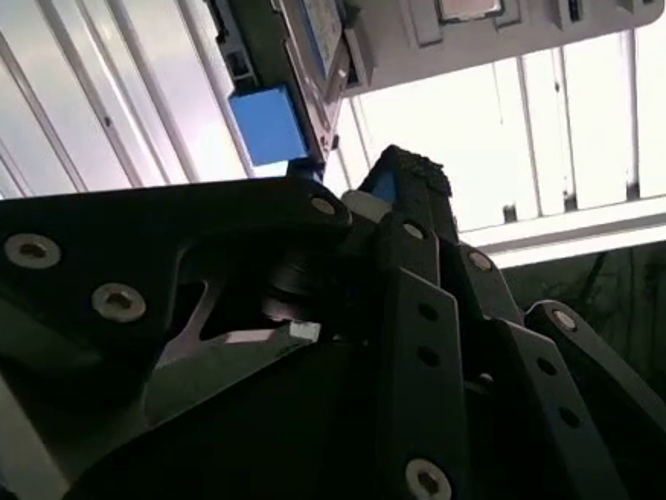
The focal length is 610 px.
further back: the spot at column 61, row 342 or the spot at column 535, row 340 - The spot at column 535, row 340.
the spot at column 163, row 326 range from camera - 7 cm.
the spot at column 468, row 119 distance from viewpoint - 37 cm.
